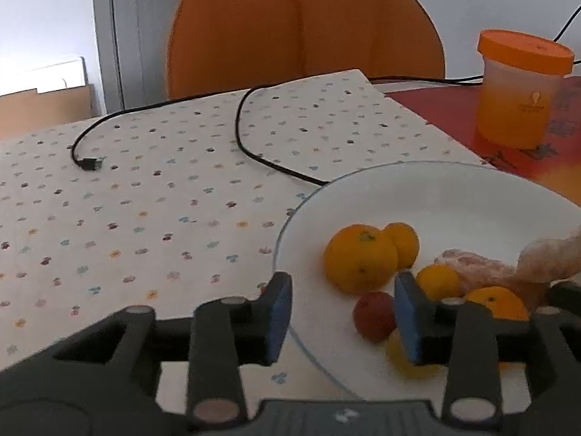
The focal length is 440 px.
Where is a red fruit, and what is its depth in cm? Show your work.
Pixel: (374, 315)
Edges: (370, 293), (377, 344)
Apparent span = √((377 − 370)² + (344 − 293)²) = 51 px
Physical span ≈ 2.5 cm
Distance = focal length × physical span ÷ apparent span = 440 × 2.5 ÷ 51 = 21.6 cm
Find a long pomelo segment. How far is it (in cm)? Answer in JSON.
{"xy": [573, 250], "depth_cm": 20.5}
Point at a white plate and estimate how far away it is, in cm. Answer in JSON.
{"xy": [467, 191], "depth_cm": 29.3}
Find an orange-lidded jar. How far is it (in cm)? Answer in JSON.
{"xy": [523, 91], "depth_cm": 39.7}
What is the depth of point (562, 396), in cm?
5.8
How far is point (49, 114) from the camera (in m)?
1.288
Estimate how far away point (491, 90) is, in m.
0.420
